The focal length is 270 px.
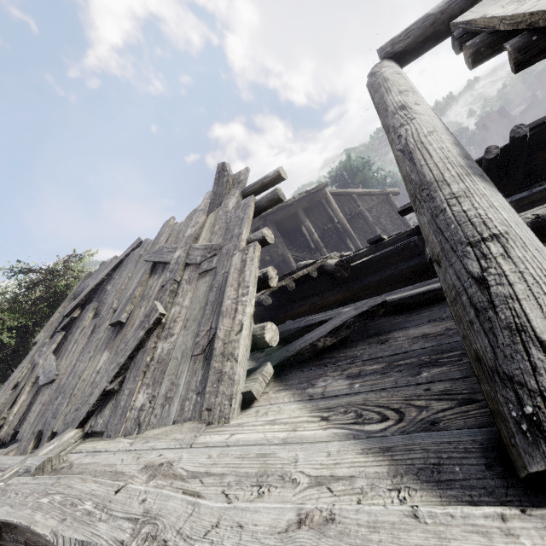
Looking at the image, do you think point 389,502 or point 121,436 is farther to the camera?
point 121,436

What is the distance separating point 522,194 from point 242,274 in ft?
18.7

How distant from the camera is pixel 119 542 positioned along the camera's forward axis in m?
1.37

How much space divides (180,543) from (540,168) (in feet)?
30.3

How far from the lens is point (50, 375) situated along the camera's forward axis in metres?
5.03

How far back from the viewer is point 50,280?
38.2 feet

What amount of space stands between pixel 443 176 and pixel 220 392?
2.32 meters

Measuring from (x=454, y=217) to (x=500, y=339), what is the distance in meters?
0.70

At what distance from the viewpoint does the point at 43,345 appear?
680cm

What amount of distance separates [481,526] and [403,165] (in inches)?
86.5

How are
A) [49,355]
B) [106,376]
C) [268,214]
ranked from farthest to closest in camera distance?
1. [268,214]
2. [49,355]
3. [106,376]

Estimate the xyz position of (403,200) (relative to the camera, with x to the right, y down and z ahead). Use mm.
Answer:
(27087, -14911, 56469)

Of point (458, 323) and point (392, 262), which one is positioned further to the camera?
point (392, 262)

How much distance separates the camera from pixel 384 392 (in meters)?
1.66

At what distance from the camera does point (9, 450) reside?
167 inches

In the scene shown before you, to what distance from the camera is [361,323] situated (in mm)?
2395

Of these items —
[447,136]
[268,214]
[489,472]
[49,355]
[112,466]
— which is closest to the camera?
[489,472]

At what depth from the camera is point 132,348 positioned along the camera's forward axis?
3559 millimetres

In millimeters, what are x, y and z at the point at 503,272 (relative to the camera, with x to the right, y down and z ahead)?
(925, -2, 1094)

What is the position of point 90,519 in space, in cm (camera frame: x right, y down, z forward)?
(-110, 148, 164)

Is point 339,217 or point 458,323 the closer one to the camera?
point 458,323

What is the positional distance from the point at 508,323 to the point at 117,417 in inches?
145

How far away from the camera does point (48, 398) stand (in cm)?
466
